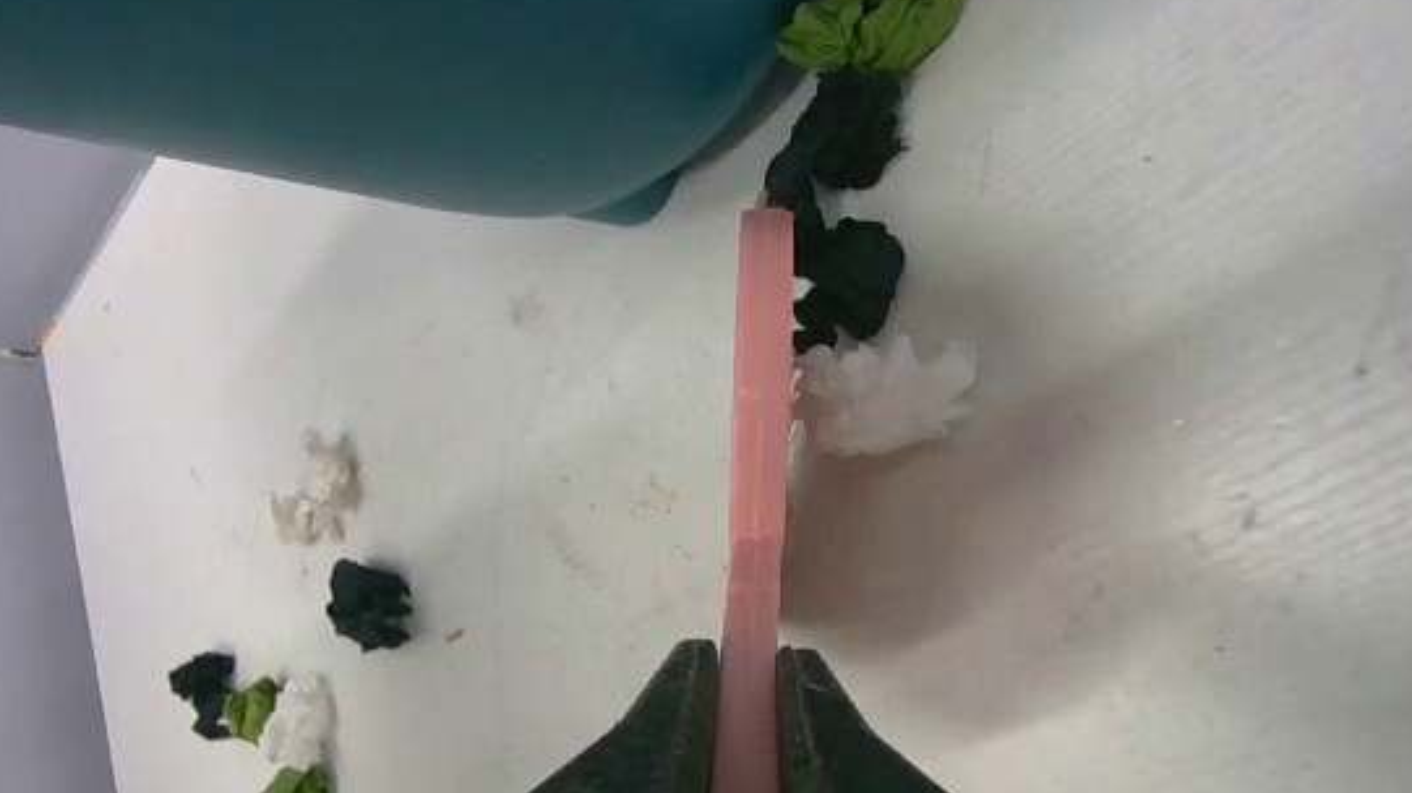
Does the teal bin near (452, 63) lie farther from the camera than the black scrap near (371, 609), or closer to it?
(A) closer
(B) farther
(A)

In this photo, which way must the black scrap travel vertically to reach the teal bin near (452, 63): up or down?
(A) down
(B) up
(B)

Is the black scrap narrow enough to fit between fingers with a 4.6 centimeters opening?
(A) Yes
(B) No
(A)

